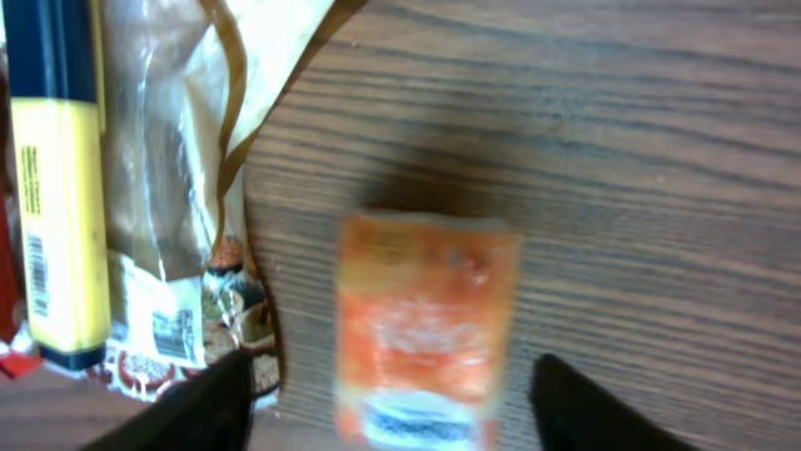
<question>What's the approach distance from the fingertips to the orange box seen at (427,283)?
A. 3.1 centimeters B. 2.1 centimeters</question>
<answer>A.</answer>
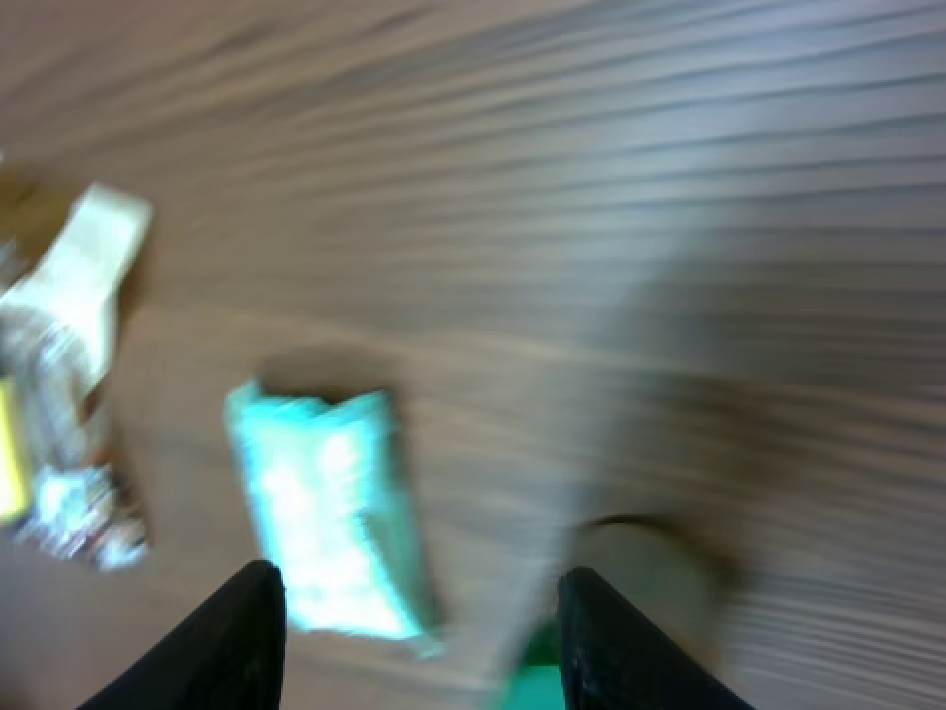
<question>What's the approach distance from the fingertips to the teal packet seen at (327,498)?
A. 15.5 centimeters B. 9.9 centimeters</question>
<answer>A.</answer>
